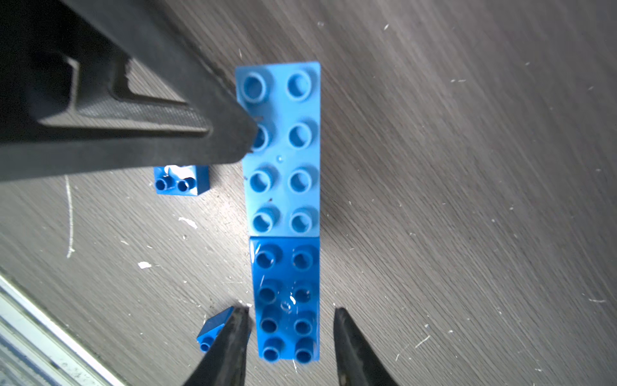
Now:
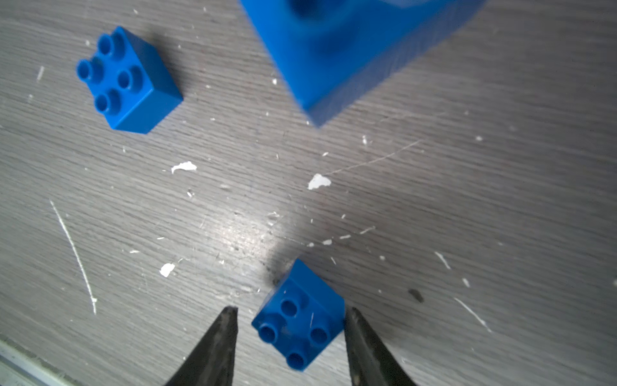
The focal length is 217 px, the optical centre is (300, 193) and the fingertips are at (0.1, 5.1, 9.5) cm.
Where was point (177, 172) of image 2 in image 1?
[183, 222]
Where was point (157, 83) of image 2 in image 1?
[200, 187]
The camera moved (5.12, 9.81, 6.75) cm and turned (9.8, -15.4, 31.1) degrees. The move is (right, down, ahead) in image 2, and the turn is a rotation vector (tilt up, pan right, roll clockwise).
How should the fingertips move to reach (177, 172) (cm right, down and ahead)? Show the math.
Match in image 1: (183, 222)
Lens distortion: small
With the camera's turn undone = (183, 222) rotated by (-9.8, 15.4, -31.1) degrees = (283, 296)
Disparity in y = 296 - 172 = 124 px
Pixels from centre = 296 - 193 = 103 px
Depth = (focal length × move down - pixels from centre × move ahead) / disparity = (217 × 9.81 - 103 × 6.75) / 124 = (2128.77 - 695.25) / 124 = 1433.52 / 124 = 11.6 cm
Right of the camera = (x - centre x) × depth / focal length = (177 - 300) × 11.6 / 217 = -6.6 cm
Down from the camera = (y - centre y) × depth / focal length = (172 - 193) × 11.6 / 217 = -1.1 cm
From the fingertips = (right, down, depth) - fingertips = (-6.6, -1.1, 11.6) - (0.1, 5.1, 9.5) = (-6.7, -6.2, 2.1) cm
Is that point where the fingertips would close? no
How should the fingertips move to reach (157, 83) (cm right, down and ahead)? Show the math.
Match in image 1: (200, 187)
Lens distortion: small
With the camera's turn undone = (200, 187) rotated by (-9.8, 15.4, -31.1) degrees = (280, 257)
Disparity in y = 257 - 83 = 174 px
Pixels from centre = 257 - 193 = 64 px
Depth = (focal length × move down - pixels from centre × move ahead) / disparity = (217 × 9.81 - 64 × 6.75) / 174 = (2128.77 - 432) / 174 = 1696.77 / 174 = 9.8 cm
Right of the camera ≈ -6.5 cm
Down from the camera ≈ -4.7 cm
From the fingertips = (right, down, depth) - fingertips = (-6.5, -4.7, 9.8) - (0.1, 5.1, 9.5) = (-6.6, -9.8, 0.3) cm
Is that point where the fingertips would close? no
